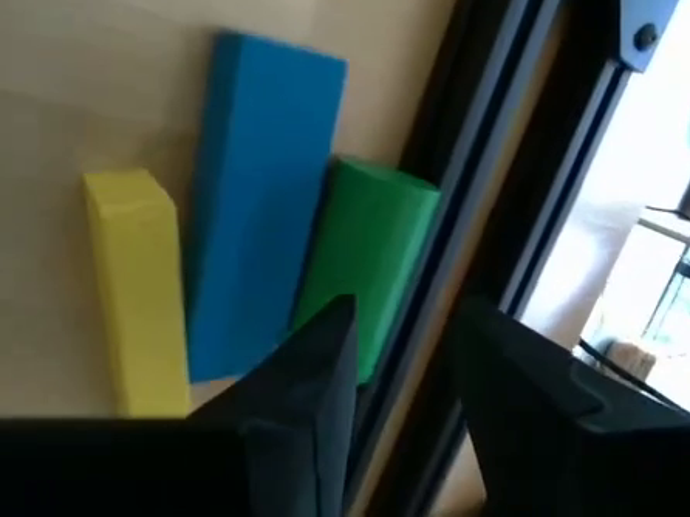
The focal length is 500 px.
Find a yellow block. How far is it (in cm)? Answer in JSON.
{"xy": [130, 206], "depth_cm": 10.0}
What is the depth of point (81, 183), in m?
0.114
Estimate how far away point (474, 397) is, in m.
0.098
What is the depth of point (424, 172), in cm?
15.9
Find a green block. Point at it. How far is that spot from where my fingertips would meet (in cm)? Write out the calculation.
Where the fingertips would meet: at (404, 320), depth ≈ 10.9 cm
Green block: at (381, 202), depth ≈ 13.3 cm
Forward = object depth − fingertip depth = 13.3 − 10.9 = 2.4 cm
Right of the fingertips ≈ -0.4 cm
Down from the fingertips ≈ -2.7 cm
Straight-line distance = √(forward² + right² + down²) = √(2.4² + (-0.4)² + (-2.7)²) = 3.6 cm
